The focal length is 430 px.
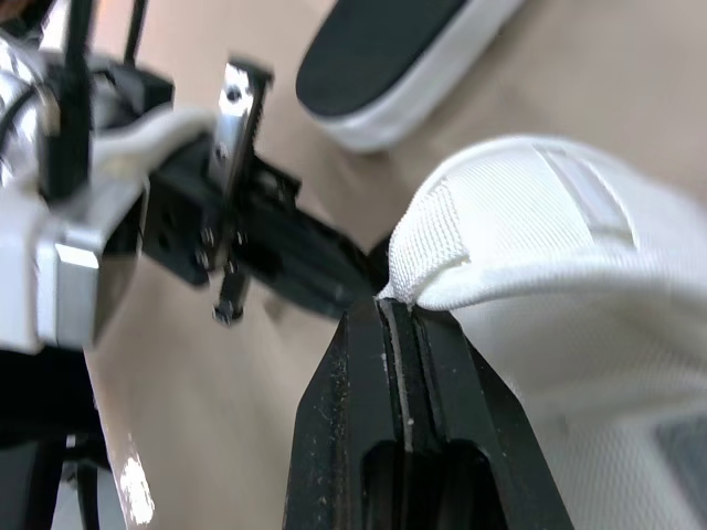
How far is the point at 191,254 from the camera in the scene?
0.155 meters

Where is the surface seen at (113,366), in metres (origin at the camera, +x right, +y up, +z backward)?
(-0.160, -0.065, -0.288)

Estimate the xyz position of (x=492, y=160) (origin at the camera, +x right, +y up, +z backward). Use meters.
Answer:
(0.028, 0.022, -0.088)

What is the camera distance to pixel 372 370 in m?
0.065

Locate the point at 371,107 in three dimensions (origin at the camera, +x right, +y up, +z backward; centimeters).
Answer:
(0.7, 6.7, -18.2)

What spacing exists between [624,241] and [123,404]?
0.957ft

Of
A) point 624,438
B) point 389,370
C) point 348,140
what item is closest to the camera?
point 389,370

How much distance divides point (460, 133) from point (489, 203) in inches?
4.70

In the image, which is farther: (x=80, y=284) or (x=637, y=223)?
(x=80, y=284)

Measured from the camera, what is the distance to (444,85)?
0.617ft

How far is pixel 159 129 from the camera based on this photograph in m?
0.156

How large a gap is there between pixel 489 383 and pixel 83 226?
0.103m

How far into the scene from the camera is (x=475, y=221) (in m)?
0.080

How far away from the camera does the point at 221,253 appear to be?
159mm

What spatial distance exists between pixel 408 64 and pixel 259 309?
0.446 feet

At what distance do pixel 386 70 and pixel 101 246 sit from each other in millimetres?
130

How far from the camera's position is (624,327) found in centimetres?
9.4

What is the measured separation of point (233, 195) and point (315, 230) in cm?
3.2

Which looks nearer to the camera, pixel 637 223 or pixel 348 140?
pixel 637 223

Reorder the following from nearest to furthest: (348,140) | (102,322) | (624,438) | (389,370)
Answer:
(389,370)
(624,438)
(102,322)
(348,140)

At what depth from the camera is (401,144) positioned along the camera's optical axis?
20.5cm

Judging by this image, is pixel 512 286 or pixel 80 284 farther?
pixel 80 284

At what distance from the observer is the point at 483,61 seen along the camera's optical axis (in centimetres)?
19.2
